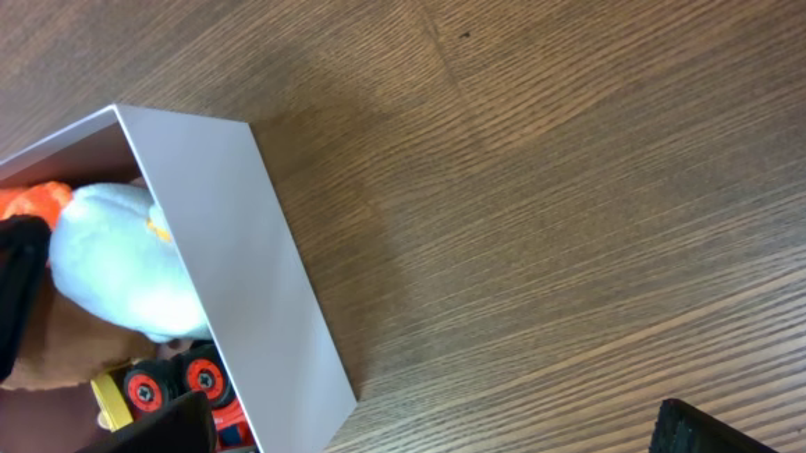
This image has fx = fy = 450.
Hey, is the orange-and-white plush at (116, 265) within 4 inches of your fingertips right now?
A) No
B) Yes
A

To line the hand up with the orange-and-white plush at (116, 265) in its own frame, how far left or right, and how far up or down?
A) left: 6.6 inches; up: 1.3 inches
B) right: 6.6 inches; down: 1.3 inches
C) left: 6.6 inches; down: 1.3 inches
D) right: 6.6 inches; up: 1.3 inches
C

